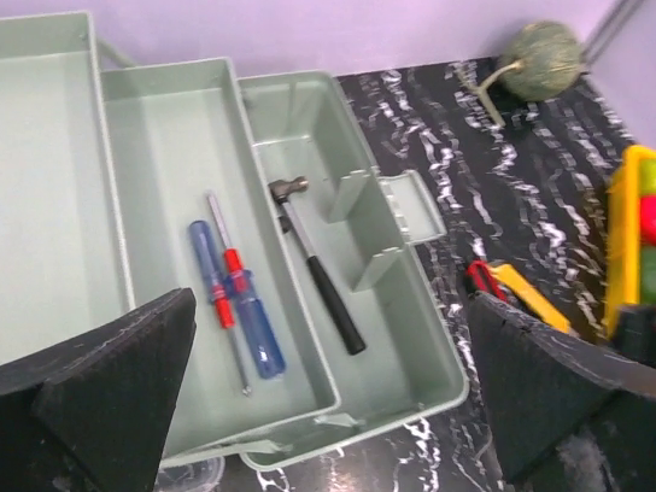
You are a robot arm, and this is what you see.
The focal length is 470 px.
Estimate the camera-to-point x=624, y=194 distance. ~66.7 centimetres
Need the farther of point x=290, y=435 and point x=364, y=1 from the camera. point x=364, y=1
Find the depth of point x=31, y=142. ~38.7 centimetres
